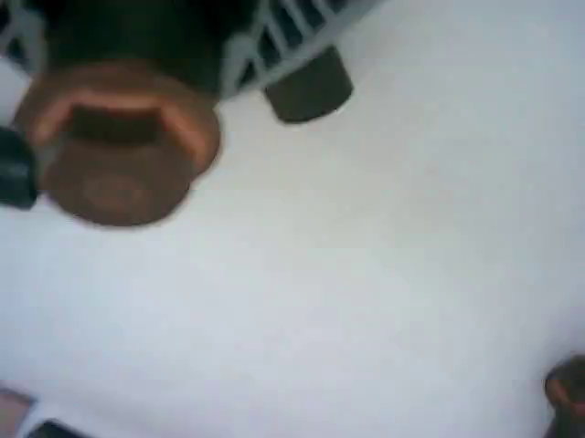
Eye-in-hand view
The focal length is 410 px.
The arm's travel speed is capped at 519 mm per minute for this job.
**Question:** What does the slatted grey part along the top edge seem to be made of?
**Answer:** It looks like it's made of plastic.

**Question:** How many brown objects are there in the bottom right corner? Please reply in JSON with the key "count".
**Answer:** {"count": 1}

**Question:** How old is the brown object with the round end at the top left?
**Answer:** The photo can't show how old it is.

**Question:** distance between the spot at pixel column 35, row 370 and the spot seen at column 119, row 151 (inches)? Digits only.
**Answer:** 7.4

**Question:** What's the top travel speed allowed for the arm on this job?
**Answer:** The arm's travel speed is capped at 519 mm per minute.

